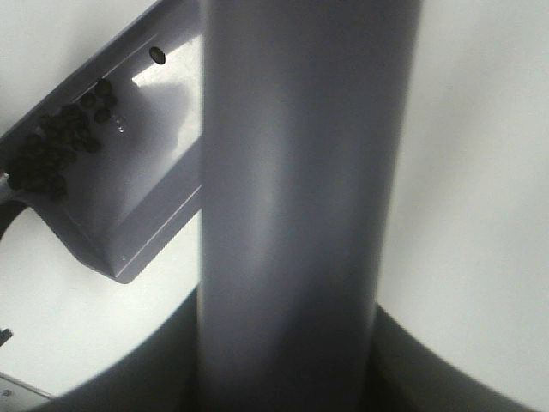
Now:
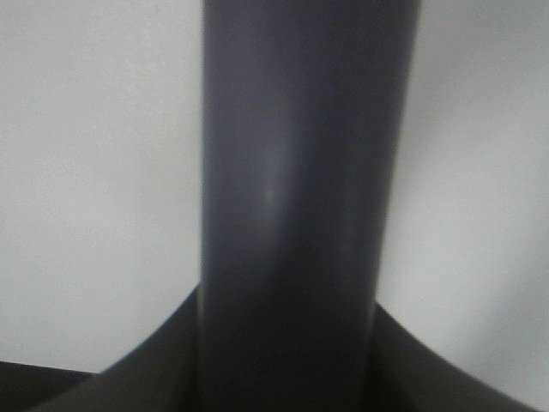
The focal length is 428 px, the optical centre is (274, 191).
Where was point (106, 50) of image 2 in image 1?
[441, 282]
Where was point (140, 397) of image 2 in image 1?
on the gripper
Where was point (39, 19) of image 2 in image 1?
[410, 257]
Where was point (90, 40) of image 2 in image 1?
[434, 275]
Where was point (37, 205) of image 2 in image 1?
hidden
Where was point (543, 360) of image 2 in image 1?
out of view
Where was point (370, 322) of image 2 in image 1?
on the gripper
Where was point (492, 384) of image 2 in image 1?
out of view
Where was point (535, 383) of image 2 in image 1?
out of view
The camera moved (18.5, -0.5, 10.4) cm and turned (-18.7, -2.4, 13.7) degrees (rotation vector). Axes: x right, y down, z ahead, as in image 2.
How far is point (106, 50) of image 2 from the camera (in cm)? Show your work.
Same point in image 1: (441, 282)
Lens distortion: small
Without the rotation = (441, 282) rotated by (18.7, 2.4, -13.7) degrees = (462, 97)
Disparity in x = 462 - 106 = 356 px
Pixels from centre = 462 - 274 = 188 px
Depth = (focal length × move right - pixels from centre × move ahead) / disparity = (428 × 18.5 - 188 × 10.4) / 356 = (7918 - 1955.2) / 356 = 5962.8 / 356 = 16.7 cm
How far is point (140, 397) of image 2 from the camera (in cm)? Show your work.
Same point in image 1: it moves with the camera, so can't triangulate
Depth ≈ 6.3 cm
